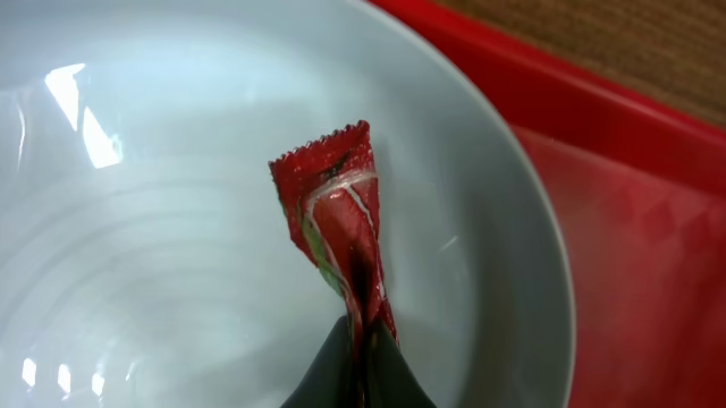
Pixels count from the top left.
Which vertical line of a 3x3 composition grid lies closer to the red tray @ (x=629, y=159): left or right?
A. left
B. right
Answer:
B
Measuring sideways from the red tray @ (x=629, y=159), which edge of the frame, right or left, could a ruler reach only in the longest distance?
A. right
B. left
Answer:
B
